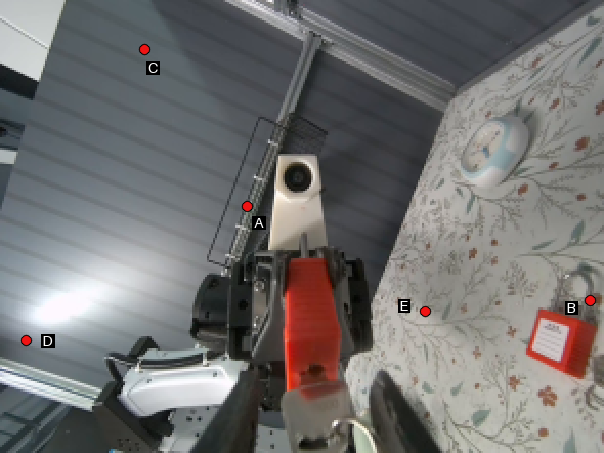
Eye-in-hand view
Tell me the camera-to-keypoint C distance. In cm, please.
Around 68.2 cm.
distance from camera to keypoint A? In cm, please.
Around 71.1 cm.
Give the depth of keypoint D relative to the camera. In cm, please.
Around 73.1 cm.
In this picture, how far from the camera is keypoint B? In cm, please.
Around 23.1 cm.
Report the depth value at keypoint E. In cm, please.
Around 46.8 cm.
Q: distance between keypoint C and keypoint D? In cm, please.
Around 73.8 cm.
